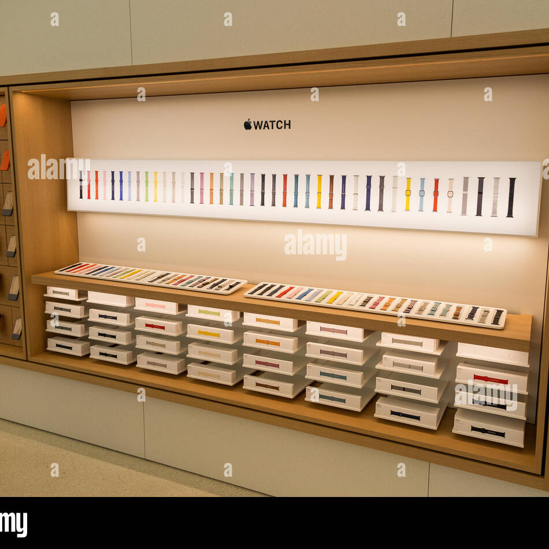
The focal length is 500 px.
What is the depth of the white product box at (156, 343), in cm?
277.1
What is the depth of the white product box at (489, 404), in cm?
211.3
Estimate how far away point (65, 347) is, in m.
3.064
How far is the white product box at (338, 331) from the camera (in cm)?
234.0
